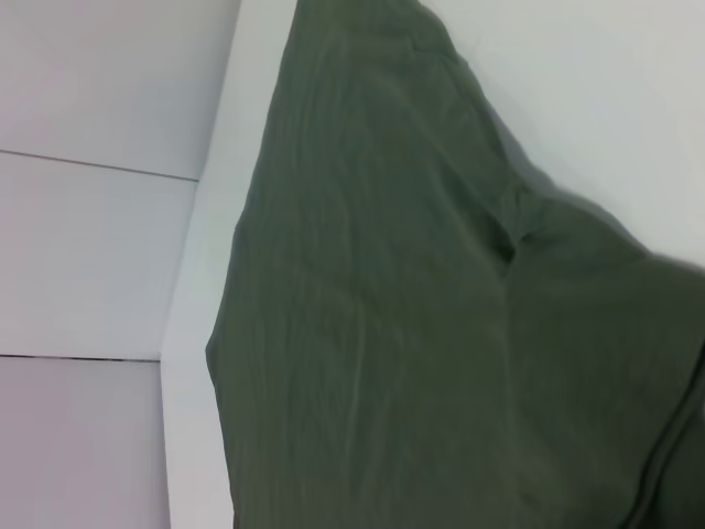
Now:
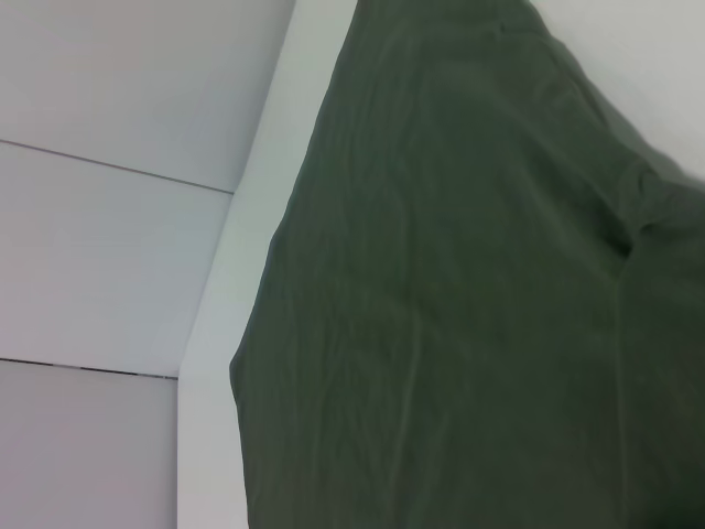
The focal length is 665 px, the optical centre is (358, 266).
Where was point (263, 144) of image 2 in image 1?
[222, 135]
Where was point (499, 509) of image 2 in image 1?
[427, 476]
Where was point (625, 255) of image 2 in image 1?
[508, 261]
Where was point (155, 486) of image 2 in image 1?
[146, 466]
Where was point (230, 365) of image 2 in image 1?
[206, 349]
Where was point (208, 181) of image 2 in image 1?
[172, 172]
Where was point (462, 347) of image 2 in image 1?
[395, 336]
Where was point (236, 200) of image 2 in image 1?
[200, 188]
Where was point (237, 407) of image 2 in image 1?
[215, 390]
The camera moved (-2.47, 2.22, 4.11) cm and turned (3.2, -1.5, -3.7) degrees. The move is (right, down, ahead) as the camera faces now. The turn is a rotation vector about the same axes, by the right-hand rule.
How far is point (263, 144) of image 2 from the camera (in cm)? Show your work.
In image 1: (222, 135)
Lens distortion: small
With the camera's turn undone = (222, 135) rotated by (-3.2, 1.5, 3.7) degrees = (249, 166)
Parallax in y = 166 - 144 = 22 px
Pixels from centre = 166 - 266 = -100 px
Depth = (focal length * move down - pixels from centre * move ahead) / parallax = (665 * 2.22 - (-100) * 4.11) / 22 = (1476.3 - (-411)) / 22 = 1887.3 / 22 = 85.8 cm
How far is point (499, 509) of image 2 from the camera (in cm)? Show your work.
In image 1: (427, 476)
Lens distortion: small
With the camera's turn undone = (427, 476) rotated by (-3.2, 1.5, 3.7) degrees = (431, 523)
Parallax in x = 431 - 499 = -68 px
Pixels from centre = 431 - 358 = 73 px
Depth = (focal length * move right - pixels from centre * move ahead) / parallax = (665 * (-2.47) - 73 * 4.11) / (-68) = (-1642.55 - 300.03) / (-68) = -1942.58 / (-68) = 28.6 cm
